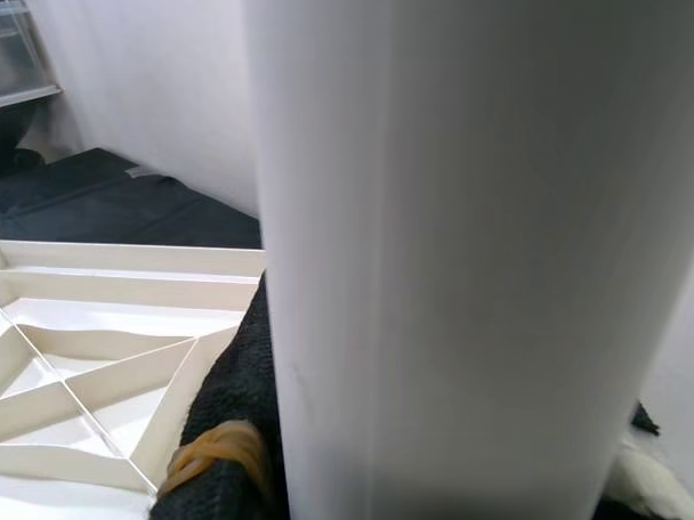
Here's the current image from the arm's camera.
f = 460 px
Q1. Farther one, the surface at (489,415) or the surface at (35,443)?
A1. The surface at (35,443)

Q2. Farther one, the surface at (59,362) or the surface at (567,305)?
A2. The surface at (59,362)

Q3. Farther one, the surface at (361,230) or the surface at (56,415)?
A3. The surface at (56,415)

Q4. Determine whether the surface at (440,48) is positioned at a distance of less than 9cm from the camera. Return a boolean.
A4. True

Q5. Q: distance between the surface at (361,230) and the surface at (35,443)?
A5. 38.4cm

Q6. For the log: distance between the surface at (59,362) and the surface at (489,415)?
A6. 45.2cm

